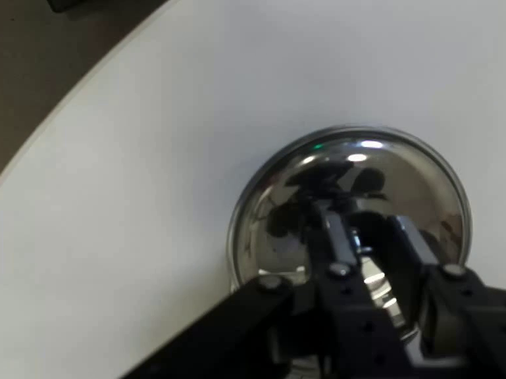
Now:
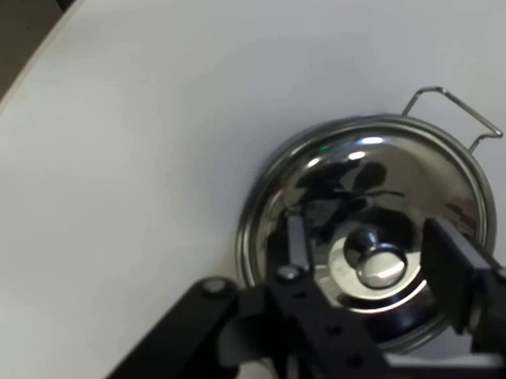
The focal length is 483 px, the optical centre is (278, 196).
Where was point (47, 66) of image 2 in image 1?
[77, 105]
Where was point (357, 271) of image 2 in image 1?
hidden
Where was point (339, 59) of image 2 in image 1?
[331, 117]
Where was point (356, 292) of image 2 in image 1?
hidden
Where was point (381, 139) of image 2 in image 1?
moved
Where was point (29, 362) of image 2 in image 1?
[33, 363]
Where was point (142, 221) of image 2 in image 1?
[148, 243]
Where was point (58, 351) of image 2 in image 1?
[61, 353]
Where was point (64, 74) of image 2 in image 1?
[92, 114]
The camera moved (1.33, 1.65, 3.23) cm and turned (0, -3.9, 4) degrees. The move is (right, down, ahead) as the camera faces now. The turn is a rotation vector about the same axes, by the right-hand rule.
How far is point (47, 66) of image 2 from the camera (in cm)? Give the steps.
In image 1: (77, 105)
Lens distortion: small
Corrected for the turn = (77, 105) rotated by (0, 3.9, -4) degrees = (109, 120)
Parallax in x = 109 - 47 = 62 px
Pixels from centre = 109 - 278 = -169 px
Depth = (focal length * move right - pixels from centre * move ahead) / parallax = (483 * 1.33 - (-169) * 3.23) / 62 = (642.39 - (-545.87)) / 62 = 1188.26 / 62 = 19.2 cm
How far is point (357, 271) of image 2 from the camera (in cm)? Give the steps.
In image 1: hidden, so can't triangulate
Depth by eye: about 20.3 cm
